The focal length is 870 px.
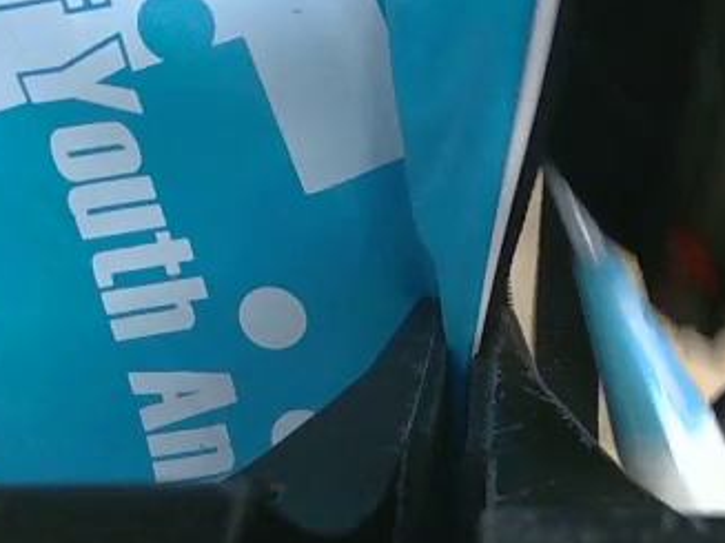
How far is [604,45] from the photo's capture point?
4.90 inches

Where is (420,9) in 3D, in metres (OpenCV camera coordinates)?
(0.010, -0.045, 0.147)

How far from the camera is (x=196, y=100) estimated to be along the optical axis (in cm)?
16.7

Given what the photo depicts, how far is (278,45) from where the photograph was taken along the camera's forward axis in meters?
0.164

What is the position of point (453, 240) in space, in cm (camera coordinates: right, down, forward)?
(1.4, -0.5, 13.6)

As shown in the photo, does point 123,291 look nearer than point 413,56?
No

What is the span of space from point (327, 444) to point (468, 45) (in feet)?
0.248

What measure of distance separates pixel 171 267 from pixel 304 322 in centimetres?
2.7

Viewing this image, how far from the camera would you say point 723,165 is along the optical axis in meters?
0.103

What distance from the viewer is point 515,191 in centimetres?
12.5

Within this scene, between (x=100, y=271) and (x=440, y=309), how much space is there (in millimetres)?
69

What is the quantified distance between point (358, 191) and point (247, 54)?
0.033m

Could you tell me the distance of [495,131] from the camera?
5.18 inches

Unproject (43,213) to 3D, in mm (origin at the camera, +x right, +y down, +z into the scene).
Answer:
(-57, -11, 169)

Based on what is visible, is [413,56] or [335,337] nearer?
[413,56]

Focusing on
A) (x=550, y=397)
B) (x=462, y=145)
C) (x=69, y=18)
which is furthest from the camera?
(x=69, y=18)

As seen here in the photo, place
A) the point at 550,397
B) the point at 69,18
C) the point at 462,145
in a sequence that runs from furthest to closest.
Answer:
the point at 69,18 > the point at 462,145 > the point at 550,397

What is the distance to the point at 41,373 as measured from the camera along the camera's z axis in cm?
17.5

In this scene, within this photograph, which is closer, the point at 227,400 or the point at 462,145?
the point at 462,145

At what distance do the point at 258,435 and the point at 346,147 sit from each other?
58 mm

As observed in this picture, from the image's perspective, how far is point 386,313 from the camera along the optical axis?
17.0 centimetres

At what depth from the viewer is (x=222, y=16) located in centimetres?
16.3

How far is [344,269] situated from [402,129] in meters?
0.030
